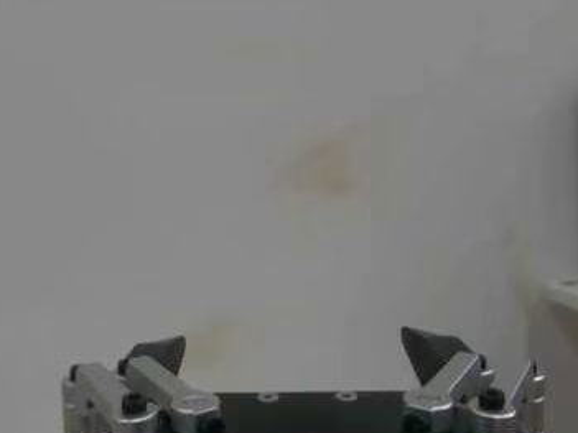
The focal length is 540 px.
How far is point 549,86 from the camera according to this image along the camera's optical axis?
0.648 metres

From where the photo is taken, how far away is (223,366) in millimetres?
609

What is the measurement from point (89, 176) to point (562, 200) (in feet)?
1.796

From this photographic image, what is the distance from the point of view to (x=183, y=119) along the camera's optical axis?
1.923ft

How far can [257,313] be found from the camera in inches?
24.07

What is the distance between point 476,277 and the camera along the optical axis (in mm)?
647

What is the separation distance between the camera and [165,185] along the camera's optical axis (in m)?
0.588

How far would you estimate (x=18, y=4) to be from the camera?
21.75 inches

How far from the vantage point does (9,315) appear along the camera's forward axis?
22.51 inches

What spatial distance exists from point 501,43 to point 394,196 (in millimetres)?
218

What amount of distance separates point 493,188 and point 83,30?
19.36 inches

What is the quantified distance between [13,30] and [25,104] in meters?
0.077

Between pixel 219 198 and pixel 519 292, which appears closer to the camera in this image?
pixel 219 198

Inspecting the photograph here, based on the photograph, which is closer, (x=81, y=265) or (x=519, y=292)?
(x=81, y=265)

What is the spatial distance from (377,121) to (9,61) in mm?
402

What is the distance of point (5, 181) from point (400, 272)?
0.447 m

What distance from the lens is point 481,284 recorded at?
64.9cm

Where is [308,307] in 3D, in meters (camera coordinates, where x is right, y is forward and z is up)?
(0.022, 0.620, -0.103)

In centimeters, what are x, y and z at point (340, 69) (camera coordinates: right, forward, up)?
(5.6, 60.9, 16.3)

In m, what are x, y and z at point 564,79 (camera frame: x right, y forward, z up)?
(0.325, 0.650, 0.161)

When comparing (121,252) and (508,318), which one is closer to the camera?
(121,252)
